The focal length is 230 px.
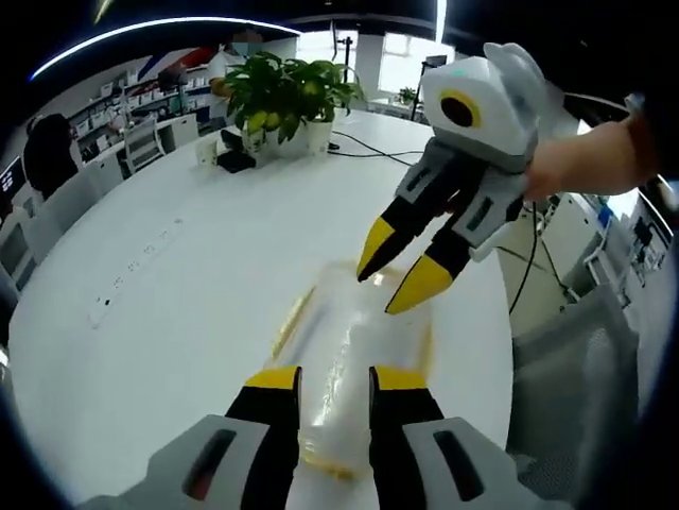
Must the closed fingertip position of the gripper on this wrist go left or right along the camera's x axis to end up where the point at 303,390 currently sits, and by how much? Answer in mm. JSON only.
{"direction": "left", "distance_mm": 28}

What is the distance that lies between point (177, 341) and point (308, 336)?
6.22 inches

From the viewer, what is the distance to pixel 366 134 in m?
0.836

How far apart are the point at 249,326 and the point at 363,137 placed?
82.2cm

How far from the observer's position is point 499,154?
0.098m

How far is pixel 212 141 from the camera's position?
0.492 m

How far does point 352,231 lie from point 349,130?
74.4cm

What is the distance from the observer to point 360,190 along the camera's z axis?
1.510ft

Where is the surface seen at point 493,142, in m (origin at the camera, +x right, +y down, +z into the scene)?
(0.090, -0.069, 0.091)

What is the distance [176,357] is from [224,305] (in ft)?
0.296

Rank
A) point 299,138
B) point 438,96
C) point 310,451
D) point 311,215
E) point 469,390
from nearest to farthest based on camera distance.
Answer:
point 438,96 → point 310,451 → point 469,390 → point 311,215 → point 299,138

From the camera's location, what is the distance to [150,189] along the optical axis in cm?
45.6

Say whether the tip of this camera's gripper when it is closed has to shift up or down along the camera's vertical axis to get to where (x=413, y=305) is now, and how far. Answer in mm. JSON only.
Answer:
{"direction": "up", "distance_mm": 24}

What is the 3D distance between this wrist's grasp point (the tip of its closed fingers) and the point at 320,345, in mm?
107

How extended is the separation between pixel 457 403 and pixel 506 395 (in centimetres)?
7.8

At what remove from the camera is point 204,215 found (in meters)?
0.369

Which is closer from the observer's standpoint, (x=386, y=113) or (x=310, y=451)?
(x=310, y=451)

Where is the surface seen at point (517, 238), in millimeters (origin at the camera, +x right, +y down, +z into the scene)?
(1986, -268, 1858)

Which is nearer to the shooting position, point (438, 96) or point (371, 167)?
point (438, 96)

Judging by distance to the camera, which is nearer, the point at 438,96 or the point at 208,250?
the point at 438,96

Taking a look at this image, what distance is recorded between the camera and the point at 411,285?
0.135 metres

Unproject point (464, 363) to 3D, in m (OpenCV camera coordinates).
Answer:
(0.149, 0.117, 0.212)

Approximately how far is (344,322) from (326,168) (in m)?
0.422

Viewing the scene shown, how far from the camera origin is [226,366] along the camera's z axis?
19.5 cm

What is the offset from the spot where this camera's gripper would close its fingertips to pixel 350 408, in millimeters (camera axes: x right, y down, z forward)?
(16, 86, 55)

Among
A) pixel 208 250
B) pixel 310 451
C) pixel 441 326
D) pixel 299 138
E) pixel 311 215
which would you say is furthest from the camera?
pixel 299 138

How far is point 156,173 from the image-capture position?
1.770ft
